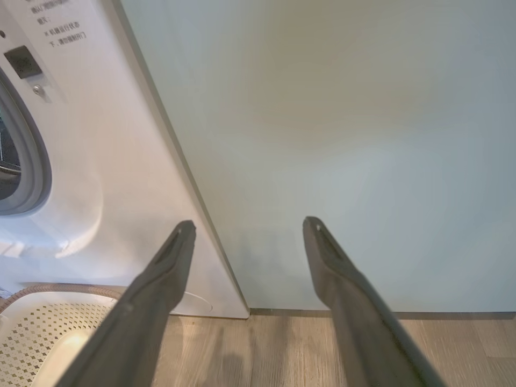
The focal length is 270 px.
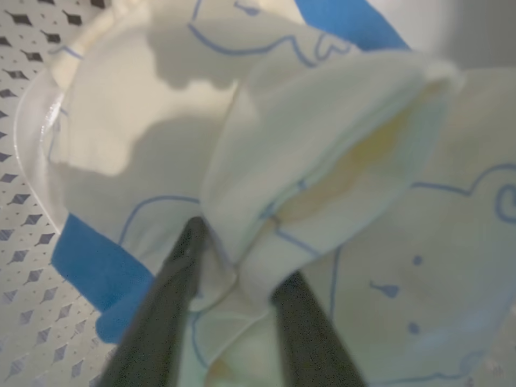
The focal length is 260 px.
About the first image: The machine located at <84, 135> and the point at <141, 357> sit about 217mm from each other.
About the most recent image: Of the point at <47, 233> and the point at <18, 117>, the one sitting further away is the point at <47, 233>.
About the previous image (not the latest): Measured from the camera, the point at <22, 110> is 229mm away.
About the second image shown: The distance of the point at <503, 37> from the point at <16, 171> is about 306mm.
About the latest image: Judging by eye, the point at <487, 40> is 154mm from the camera.
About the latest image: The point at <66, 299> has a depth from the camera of 171mm.
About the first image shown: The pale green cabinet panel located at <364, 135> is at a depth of 195mm.
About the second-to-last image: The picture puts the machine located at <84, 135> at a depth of 217mm.
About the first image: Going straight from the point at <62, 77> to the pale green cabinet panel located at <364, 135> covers 226mm.
